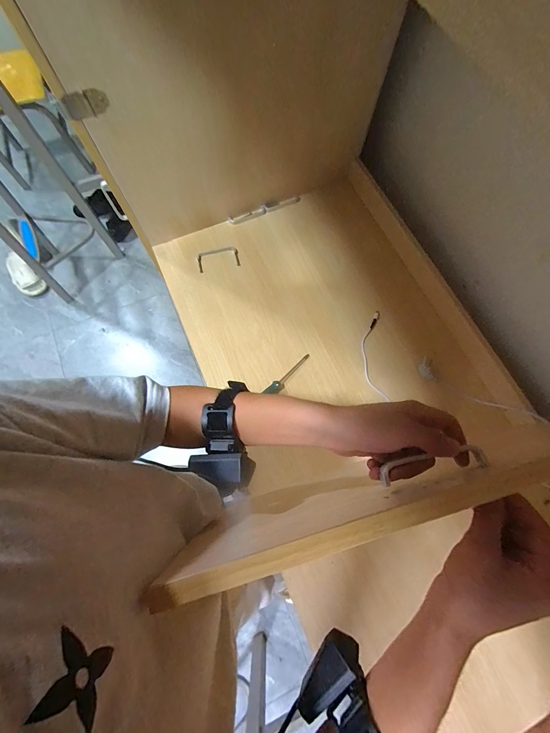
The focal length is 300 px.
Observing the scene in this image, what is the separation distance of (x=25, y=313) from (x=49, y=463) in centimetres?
177.3

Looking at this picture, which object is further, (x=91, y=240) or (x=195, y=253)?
(x=91, y=240)

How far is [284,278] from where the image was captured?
743 mm

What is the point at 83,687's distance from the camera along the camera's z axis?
14.5 cm

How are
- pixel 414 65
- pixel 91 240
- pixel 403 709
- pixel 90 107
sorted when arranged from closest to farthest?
1. pixel 403 709
2. pixel 90 107
3. pixel 414 65
4. pixel 91 240

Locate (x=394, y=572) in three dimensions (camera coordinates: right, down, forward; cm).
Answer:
(21.4, 36.9, 53.3)

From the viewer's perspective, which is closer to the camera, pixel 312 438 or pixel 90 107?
pixel 312 438

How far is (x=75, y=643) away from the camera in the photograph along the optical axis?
0.153 meters

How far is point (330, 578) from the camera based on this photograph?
1.854ft

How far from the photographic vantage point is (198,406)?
0.329 m

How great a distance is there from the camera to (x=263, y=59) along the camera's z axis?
0.485 meters

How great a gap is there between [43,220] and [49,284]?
0.312 metres

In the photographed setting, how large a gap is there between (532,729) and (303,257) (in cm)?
99.5

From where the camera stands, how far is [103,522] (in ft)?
0.716

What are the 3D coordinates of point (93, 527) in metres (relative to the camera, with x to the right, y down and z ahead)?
(-0.127, 0.113, 0.208)

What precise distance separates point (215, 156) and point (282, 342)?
1.399 feet

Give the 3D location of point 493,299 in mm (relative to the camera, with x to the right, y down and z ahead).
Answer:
(500, -153, 681)

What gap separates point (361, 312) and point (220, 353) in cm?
35.7

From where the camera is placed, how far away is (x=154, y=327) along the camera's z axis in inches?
58.75

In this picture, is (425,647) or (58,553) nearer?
(58,553)

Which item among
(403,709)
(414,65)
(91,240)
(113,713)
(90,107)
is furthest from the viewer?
(91,240)

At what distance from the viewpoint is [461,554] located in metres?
0.254

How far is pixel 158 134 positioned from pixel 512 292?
80.1 cm
